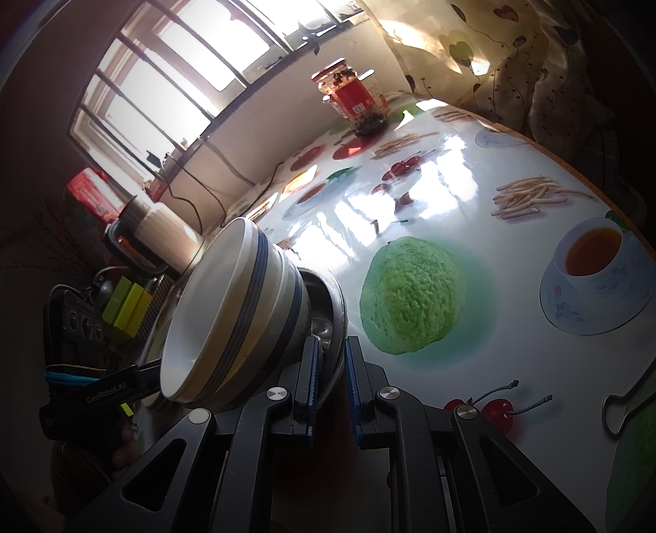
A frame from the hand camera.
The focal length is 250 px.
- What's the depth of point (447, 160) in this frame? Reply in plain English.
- Somewhere near 20.2cm.
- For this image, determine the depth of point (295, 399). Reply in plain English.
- The camera is 7.7cm from point (295, 399).
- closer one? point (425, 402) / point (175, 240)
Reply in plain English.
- Looks like point (425, 402).
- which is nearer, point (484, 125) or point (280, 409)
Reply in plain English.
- The closer one is point (280, 409).
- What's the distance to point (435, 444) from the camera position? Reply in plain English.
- That's 6.1cm.
